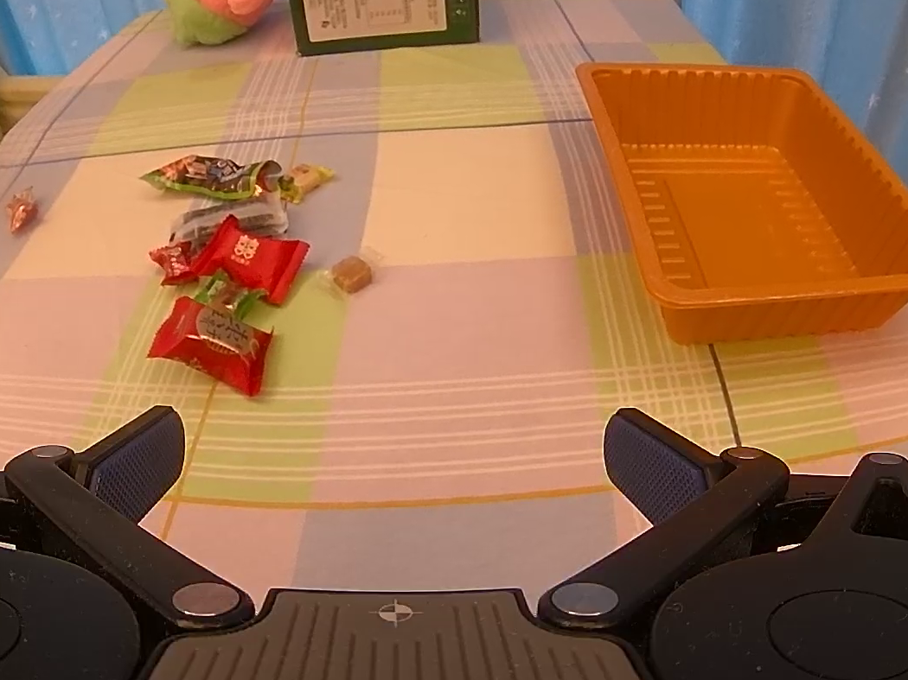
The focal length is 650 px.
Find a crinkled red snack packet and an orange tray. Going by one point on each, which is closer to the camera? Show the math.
Crinkled red snack packet: pixel (201, 337), depth ≈ 34.2 cm
Orange tray: pixel (768, 219), depth ≈ 41.8 cm
Comparison: 34.2 < 41.8
Closer: crinkled red snack packet
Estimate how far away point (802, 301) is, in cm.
28.3
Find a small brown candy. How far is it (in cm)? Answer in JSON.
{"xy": [350, 274], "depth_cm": 40.8}
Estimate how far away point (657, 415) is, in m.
0.314
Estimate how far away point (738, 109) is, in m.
0.476
